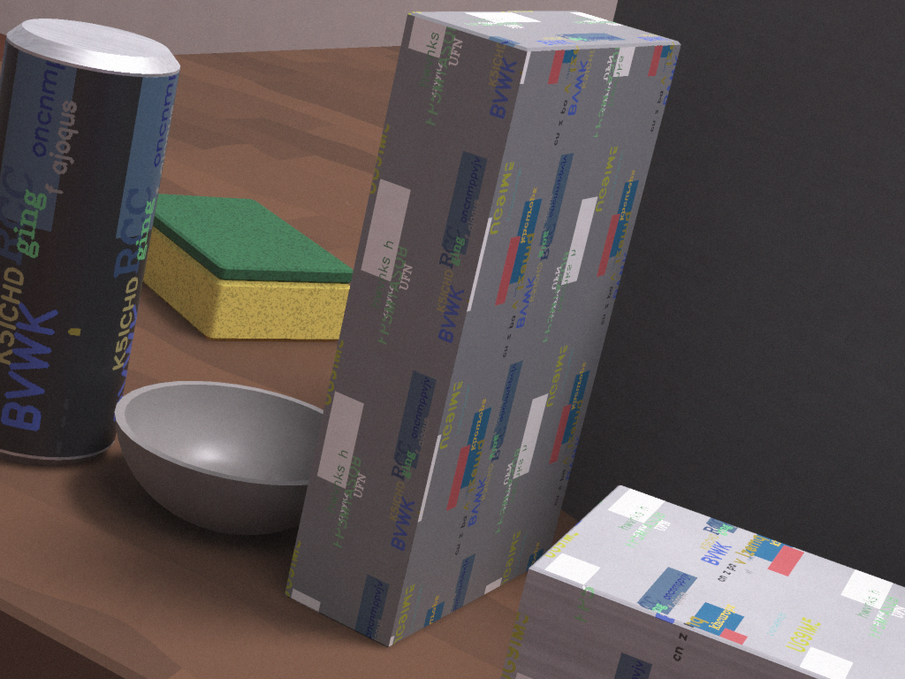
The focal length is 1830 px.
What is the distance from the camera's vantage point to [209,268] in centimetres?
72.4

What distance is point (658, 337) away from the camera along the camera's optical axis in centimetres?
60.1

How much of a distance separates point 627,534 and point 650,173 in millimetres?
182

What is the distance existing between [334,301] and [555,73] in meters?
0.284

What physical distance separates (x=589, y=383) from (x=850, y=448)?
85 mm

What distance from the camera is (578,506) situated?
0.634 m

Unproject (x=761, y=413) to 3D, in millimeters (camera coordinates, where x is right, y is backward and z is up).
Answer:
(95, -565, -23)

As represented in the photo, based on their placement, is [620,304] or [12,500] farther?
[620,304]

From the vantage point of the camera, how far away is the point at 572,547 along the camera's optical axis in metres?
0.440

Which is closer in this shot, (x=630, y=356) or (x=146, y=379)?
(x=630, y=356)

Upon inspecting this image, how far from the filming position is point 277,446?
60.4 centimetres

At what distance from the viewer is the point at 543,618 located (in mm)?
427

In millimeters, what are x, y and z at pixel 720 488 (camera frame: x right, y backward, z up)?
(85, -579, -47)

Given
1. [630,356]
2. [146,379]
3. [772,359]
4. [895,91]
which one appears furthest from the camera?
[146,379]

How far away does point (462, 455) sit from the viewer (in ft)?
1.684

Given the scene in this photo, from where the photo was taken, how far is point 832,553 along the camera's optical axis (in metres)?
0.542

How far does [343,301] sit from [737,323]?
0.224 metres
